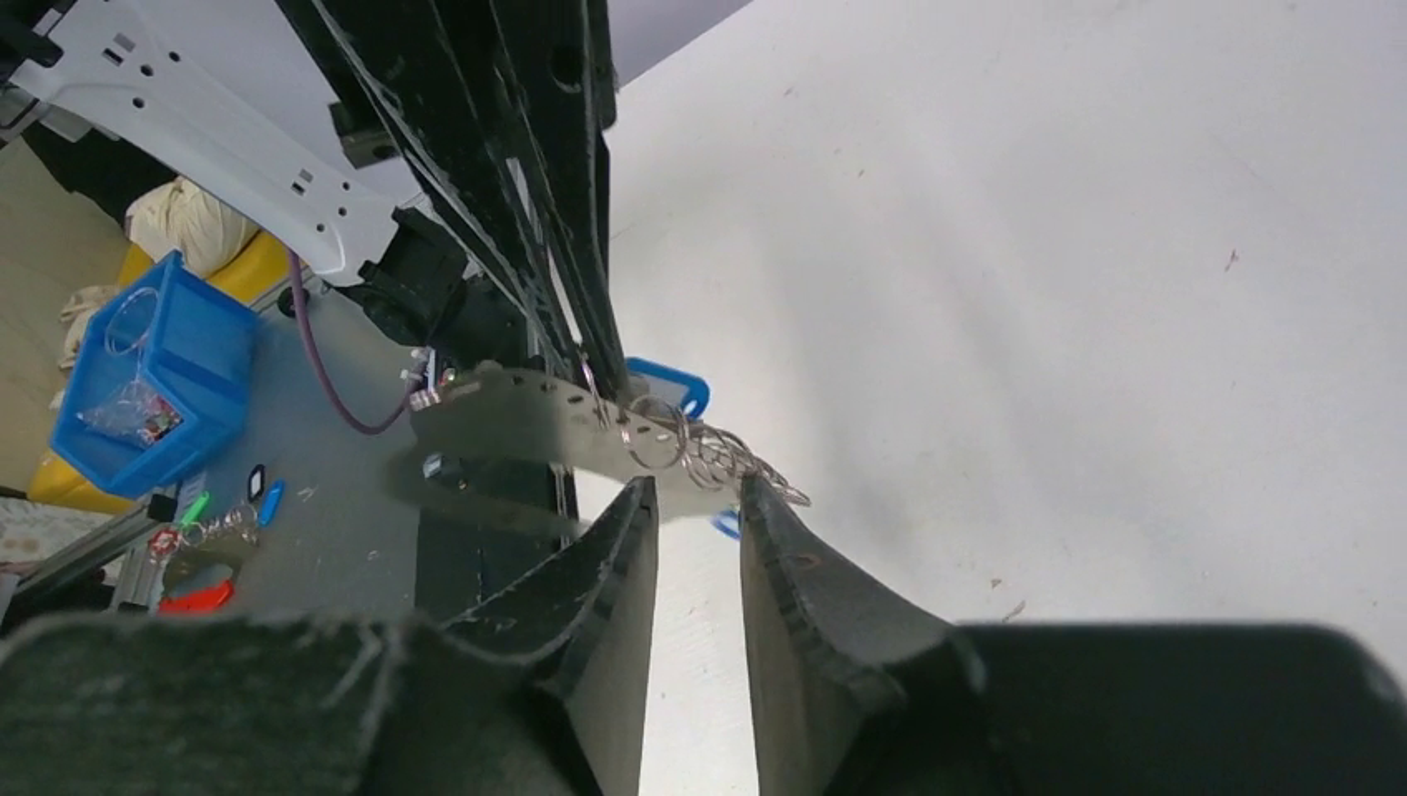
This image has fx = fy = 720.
> If I'm looking through this camera, how far away is the blue bin?
A. 145cm
B. 78cm
B
> Does the blue bin have a width larger than 20cm?
A. No
B. Yes
B
